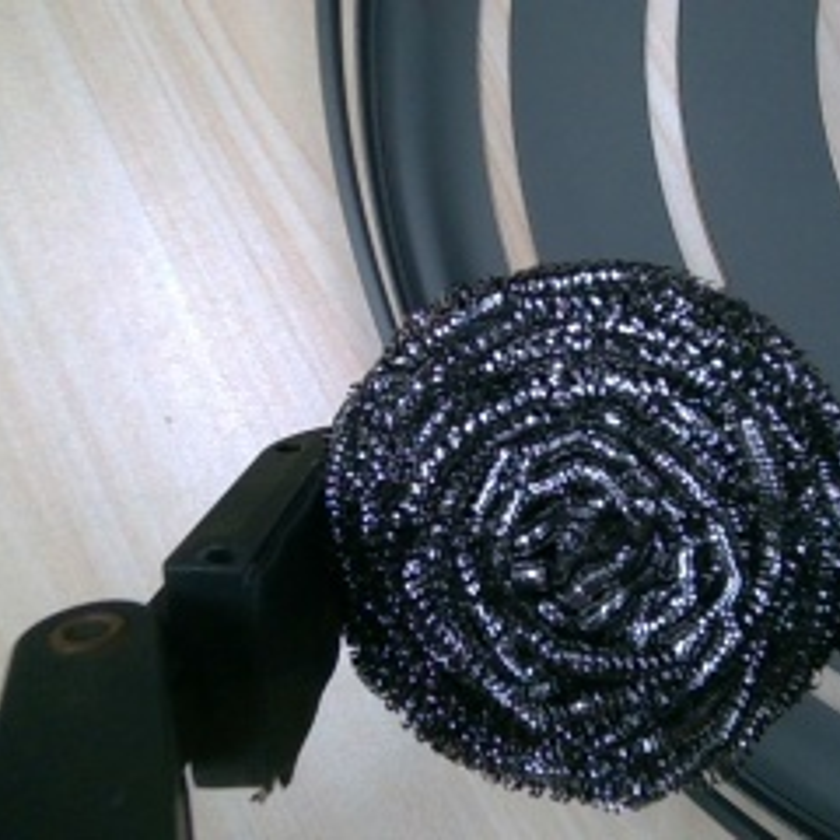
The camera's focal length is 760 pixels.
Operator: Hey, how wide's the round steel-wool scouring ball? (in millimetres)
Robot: 55 millimeters
